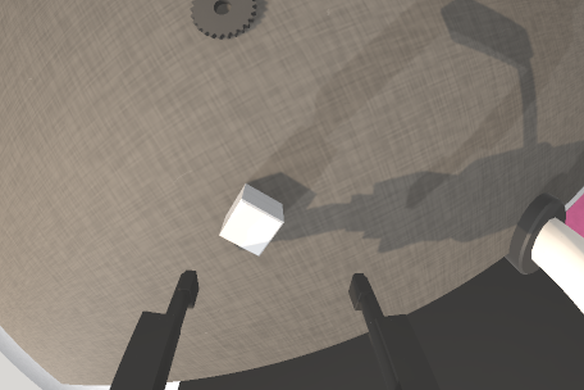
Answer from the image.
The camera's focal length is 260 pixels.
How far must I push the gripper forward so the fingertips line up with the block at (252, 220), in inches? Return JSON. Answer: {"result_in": 0.3}
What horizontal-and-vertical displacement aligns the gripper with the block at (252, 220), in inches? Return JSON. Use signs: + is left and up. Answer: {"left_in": 0.5, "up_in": 1.6}
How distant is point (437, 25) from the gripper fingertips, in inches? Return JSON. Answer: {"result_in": 7.8}
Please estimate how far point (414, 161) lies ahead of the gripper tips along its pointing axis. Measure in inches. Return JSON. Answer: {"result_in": 1.4}
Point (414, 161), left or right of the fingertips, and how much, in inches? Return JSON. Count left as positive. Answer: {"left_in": -3.7}
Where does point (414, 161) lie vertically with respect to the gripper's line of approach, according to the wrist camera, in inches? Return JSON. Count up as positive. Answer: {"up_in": 2.7}
